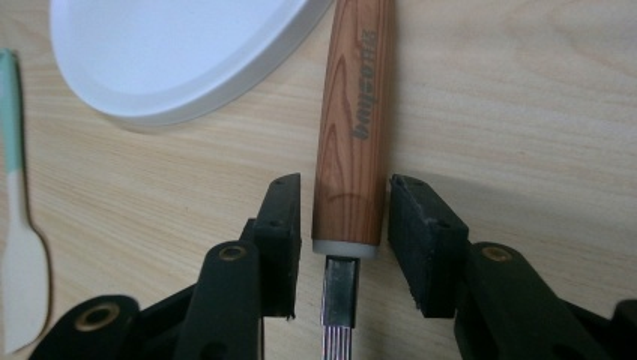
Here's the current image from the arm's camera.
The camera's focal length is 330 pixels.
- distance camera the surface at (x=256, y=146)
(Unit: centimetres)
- 14.1 centimetres.
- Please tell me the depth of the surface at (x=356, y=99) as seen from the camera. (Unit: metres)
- 0.087 metres.
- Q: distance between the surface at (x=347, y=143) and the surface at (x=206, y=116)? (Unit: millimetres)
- 95 millimetres.
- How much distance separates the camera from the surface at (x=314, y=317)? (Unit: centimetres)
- 11.9 centimetres.
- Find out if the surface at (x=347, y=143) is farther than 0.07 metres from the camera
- Yep.
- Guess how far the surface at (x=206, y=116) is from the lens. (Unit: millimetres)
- 156 millimetres.
